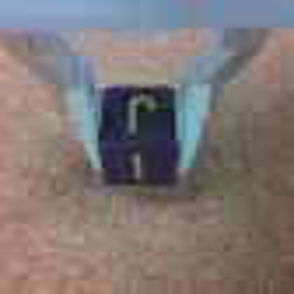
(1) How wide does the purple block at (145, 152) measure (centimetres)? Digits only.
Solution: 3.2
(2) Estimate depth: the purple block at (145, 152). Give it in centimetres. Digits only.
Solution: 16.9
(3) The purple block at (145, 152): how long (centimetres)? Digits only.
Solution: 4.6
